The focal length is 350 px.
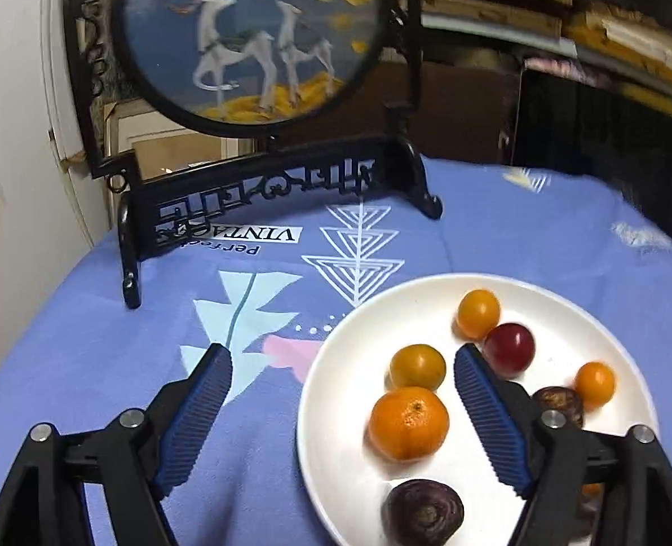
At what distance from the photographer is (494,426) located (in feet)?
0.268

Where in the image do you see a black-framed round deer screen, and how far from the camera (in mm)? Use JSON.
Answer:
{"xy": [255, 7], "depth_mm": 267}

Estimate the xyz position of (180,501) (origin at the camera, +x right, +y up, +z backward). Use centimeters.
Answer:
(-9.8, -14.5, -16.8)

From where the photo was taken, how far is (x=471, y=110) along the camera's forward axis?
0.982 metres

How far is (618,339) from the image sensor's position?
25.1 cm

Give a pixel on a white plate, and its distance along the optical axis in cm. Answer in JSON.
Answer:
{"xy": [325, 379], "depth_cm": 21.3}

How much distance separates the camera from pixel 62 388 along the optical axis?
0.219 metres

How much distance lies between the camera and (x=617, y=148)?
85.9 cm

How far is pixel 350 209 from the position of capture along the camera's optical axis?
45.1cm

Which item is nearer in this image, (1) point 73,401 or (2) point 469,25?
(1) point 73,401

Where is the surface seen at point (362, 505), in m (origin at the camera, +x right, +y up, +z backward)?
(0.014, -0.131, -0.163)

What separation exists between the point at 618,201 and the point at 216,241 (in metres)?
0.673

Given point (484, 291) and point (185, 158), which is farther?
point (185, 158)

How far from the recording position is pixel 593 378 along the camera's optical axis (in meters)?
0.187

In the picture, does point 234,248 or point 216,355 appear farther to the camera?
point 234,248

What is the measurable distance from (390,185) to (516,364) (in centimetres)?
32.5

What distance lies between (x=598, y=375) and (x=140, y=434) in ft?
0.869

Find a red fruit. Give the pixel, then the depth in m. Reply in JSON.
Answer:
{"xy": [510, 349], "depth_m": 0.217}

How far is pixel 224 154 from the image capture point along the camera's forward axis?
109.8 centimetres

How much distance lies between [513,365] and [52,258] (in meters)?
1.380

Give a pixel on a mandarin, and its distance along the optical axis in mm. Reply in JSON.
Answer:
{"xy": [410, 423], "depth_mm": 172}
